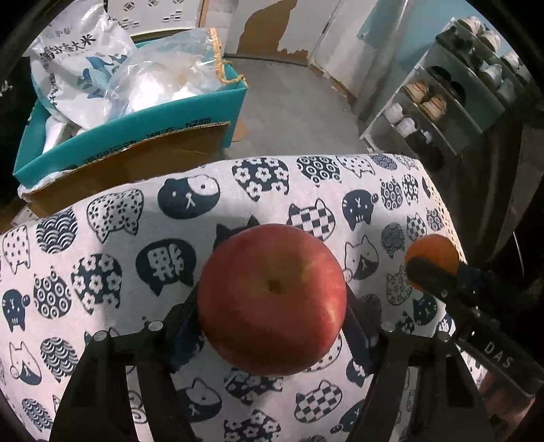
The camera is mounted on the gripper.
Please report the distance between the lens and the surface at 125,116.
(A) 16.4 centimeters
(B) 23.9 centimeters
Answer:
A
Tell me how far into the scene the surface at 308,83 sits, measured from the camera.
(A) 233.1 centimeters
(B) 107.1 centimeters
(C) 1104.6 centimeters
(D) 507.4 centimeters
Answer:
B
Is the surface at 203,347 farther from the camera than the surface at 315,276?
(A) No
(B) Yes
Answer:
B
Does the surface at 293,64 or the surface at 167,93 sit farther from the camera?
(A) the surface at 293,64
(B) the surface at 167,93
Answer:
A
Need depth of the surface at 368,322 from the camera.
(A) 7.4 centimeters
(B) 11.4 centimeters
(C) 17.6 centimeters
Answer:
A
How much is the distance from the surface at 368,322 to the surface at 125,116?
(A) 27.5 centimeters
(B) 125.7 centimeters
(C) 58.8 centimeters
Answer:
A
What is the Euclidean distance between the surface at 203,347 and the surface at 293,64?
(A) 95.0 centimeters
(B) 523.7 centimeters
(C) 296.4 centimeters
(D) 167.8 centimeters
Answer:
D
